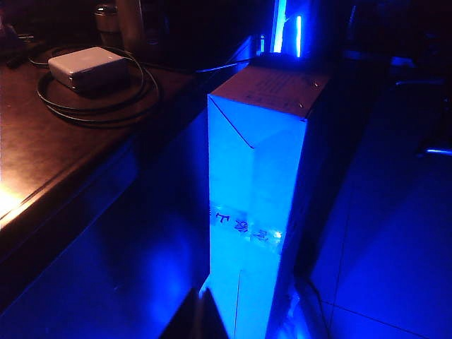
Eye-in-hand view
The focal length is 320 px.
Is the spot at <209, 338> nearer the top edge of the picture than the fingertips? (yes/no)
no
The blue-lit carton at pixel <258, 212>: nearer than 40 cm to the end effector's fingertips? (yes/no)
yes
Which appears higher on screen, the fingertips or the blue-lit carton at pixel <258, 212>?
the blue-lit carton at pixel <258, 212>
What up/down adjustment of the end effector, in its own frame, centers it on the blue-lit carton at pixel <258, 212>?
down 18.8 cm
